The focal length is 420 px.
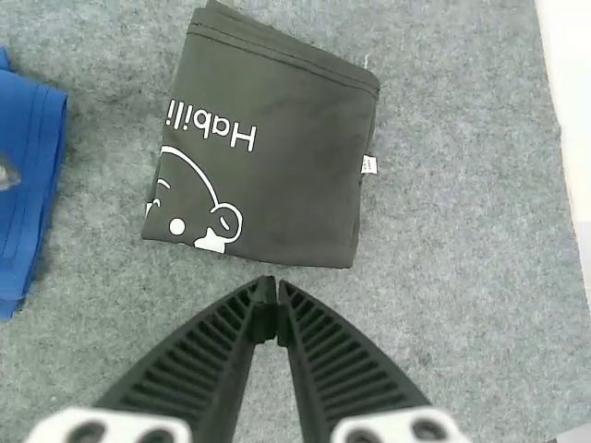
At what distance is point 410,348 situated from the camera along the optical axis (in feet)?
1.172

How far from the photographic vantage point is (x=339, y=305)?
0.341 m

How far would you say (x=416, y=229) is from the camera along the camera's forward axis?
36.9cm

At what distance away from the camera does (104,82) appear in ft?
0.977

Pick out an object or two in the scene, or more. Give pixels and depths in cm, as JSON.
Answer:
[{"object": "dark folded shirt", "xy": [278, 157], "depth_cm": 31.8}]

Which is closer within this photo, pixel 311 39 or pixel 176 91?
pixel 176 91

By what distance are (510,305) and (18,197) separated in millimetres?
408

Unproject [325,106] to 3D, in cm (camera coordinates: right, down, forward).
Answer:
(1.6, -9.1, 32.7)

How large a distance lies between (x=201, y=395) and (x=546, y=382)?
1.379 ft

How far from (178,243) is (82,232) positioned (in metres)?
0.064

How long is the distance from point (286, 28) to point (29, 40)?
0.618 feet

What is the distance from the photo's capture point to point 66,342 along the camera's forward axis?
27.7 centimetres

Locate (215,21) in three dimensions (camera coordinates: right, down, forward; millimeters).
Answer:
(-63, -141, 294)

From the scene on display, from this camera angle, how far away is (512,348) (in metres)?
0.390

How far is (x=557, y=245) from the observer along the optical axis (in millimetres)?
417

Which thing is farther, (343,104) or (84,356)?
(343,104)

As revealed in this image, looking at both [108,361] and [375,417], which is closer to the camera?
[375,417]

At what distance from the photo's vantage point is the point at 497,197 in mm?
399
